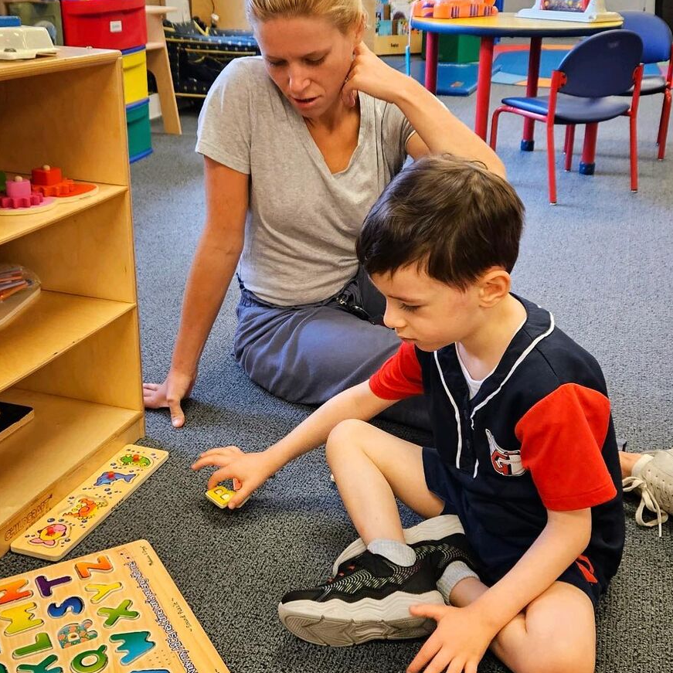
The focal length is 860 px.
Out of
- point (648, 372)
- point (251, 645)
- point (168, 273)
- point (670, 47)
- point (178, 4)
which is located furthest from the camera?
point (178, 4)

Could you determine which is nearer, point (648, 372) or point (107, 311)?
point (107, 311)

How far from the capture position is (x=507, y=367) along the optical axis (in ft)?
3.41

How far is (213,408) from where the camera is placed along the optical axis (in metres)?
1.73

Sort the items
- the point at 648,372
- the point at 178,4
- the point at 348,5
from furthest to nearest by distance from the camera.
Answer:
1. the point at 178,4
2. the point at 648,372
3. the point at 348,5

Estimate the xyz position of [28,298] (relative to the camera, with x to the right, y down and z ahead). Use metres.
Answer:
(-0.54, -0.07, 1.48)

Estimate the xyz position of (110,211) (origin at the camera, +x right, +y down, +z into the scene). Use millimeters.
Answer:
(-396, -219, 1491)

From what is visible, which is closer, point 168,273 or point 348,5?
point 348,5

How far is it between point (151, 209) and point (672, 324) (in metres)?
1.79

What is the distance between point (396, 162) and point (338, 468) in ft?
2.23

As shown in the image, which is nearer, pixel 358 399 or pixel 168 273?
pixel 358 399

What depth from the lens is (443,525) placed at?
1.23 metres

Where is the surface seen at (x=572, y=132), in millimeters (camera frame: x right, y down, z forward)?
(1003, -869, 3694)

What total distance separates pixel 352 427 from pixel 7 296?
0.65m

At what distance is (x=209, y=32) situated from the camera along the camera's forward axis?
4.43 metres

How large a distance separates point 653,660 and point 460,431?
39 centimetres

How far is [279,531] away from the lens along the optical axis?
1.37 metres

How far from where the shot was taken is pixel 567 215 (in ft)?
10.2

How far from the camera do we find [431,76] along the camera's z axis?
142 inches

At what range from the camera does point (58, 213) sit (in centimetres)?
132

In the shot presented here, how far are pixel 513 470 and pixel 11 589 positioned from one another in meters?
0.71

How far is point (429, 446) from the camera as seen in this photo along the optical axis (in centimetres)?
160

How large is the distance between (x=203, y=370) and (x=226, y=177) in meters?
0.50
